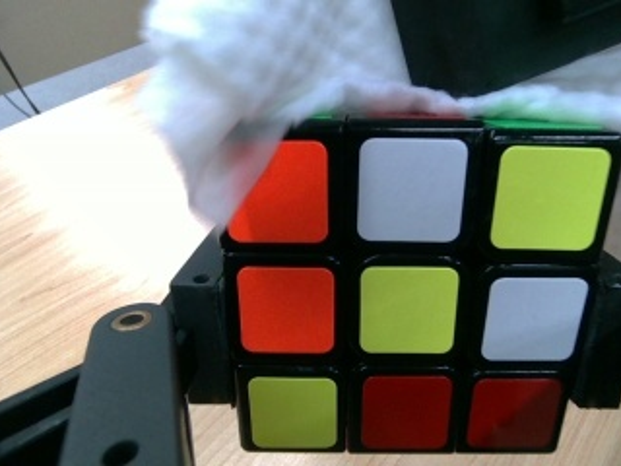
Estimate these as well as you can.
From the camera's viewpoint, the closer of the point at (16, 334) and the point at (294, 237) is the point at (294, 237).
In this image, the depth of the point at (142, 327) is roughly 2.7 in.
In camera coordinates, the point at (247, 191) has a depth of 2.5 in.
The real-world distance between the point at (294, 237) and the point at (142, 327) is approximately 1.1 in.
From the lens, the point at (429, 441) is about 3.1 in away.
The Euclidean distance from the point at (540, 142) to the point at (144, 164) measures 13.2 in.
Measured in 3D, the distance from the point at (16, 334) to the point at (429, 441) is 9.5 in.
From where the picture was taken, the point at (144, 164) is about 13.6 in away.
